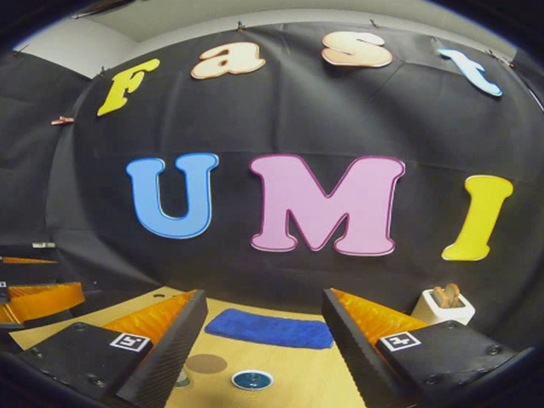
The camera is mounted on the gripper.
- Depth to the spot at (164,359), please. Answer in millimeters.
- 64 millimeters.
- Depth to the spot at (437,158), please. Answer in millimeters.
- 534 millimeters.
- Depth to the spot at (320,340), please. Answer in millimeters.
- 580 millimeters.
